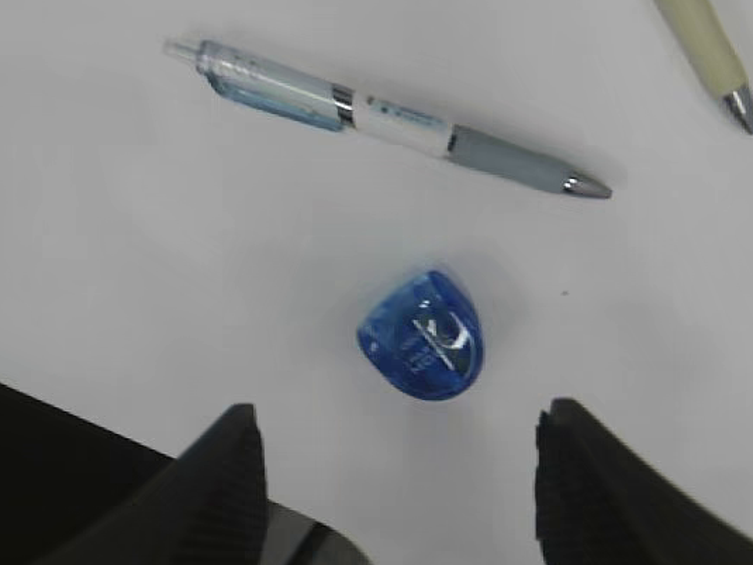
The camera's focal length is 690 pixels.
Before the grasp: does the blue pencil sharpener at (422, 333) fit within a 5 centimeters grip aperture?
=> Yes
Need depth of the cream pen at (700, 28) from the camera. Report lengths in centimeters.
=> 21
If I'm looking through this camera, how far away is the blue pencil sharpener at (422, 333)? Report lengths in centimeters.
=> 23
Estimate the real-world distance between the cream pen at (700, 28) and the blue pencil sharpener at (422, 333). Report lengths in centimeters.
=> 13
